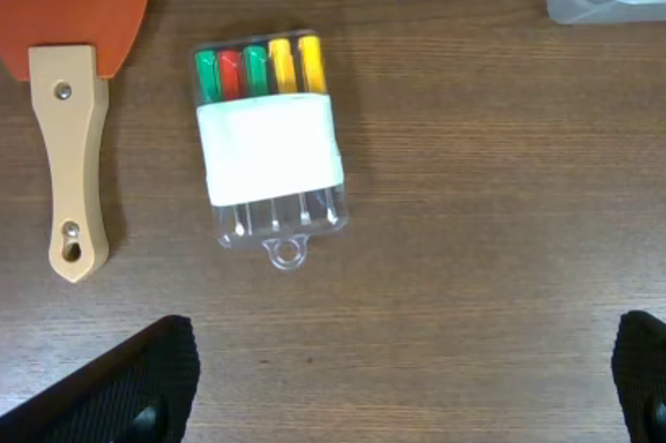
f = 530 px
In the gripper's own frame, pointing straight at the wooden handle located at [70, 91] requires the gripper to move down.
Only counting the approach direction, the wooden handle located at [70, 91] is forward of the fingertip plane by 19.9 cm.
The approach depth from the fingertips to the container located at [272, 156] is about 17.6 cm.
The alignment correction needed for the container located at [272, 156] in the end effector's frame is 7.1 cm to the left and 5.0 cm down.
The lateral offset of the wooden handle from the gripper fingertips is 18.3 cm to the left.
